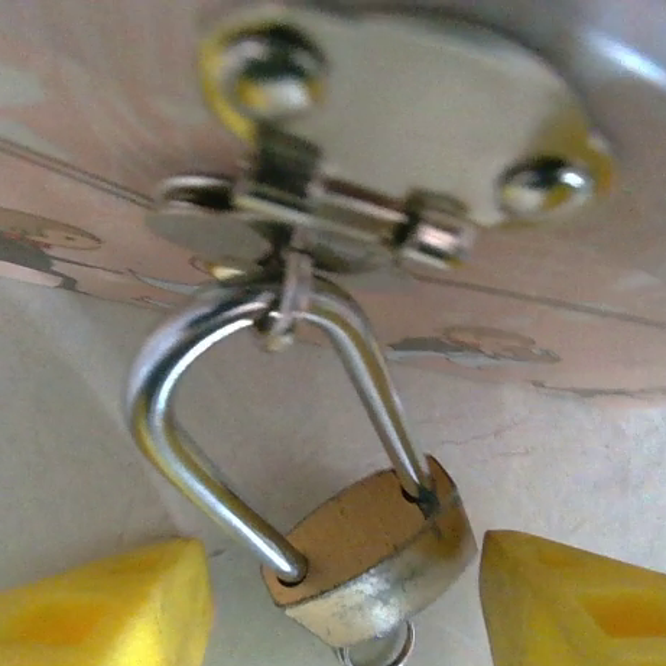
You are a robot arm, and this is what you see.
Q1. Which of the padlock located at (373, 556) or the silvery shackle located at (171, 448) would a wiper moving upward from the image's bottom border reach sooner?
(a) the padlock (b) the silvery shackle
A1. (a) the padlock

Q2. If the camera were pointing due north, would the padlock located at (373, 556) be west or east of the silvery shackle located at (171, 448)?
(a) east (b) west
A2. (a) east

Q3. If this photo were printed and then turned round through a full circle, which side would the silvery shackle located at (171, 448) be on, right or left?
(a) right (b) left
A3. (b) left

Q4. Trimming the image from the bottom edge upward, which of the silvery shackle located at (171, 448) or the padlock located at (373, 556) stays visible longer?
(a) the padlock (b) the silvery shackle
A4. (b) the silvery shackle

